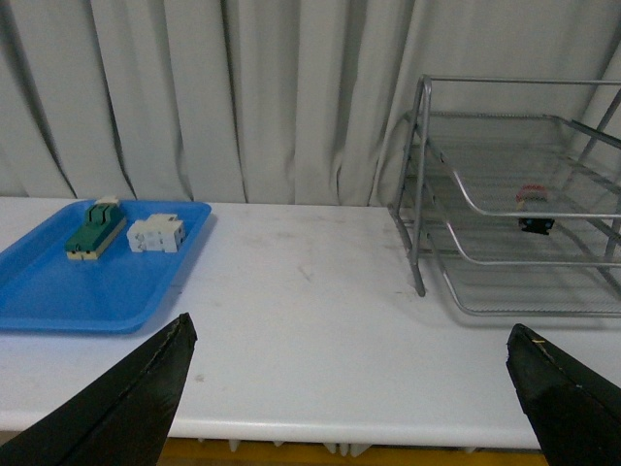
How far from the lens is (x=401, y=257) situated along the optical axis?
2.032ft

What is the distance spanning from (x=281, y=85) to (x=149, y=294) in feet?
1.287

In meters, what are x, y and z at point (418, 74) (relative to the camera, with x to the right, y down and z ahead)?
(0.175, -0.265, 0.620)

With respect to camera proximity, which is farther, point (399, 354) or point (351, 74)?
point (351, 74)

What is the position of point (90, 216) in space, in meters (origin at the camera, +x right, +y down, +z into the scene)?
(-0.361, -0.036, 0.634)

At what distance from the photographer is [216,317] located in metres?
0.491

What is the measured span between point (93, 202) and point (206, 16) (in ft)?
1.282

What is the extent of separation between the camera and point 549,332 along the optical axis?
0.476 meters

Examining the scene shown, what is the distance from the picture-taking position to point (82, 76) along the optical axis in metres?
0.637

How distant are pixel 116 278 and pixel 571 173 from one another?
78.0 centimetres

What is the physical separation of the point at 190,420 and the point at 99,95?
565 mm

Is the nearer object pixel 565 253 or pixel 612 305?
pixel 612 305

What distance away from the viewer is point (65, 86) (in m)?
0.647

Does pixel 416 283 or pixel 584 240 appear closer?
pixel 416 283

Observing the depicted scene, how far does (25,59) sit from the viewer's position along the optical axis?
634mm

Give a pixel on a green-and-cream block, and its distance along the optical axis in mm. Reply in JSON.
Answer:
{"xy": [94, 229], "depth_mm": 616}

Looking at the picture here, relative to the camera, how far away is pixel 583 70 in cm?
60.4

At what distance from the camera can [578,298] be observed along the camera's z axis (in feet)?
1.754

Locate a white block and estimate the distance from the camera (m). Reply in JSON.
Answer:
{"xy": [157, 234], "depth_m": 0.601}
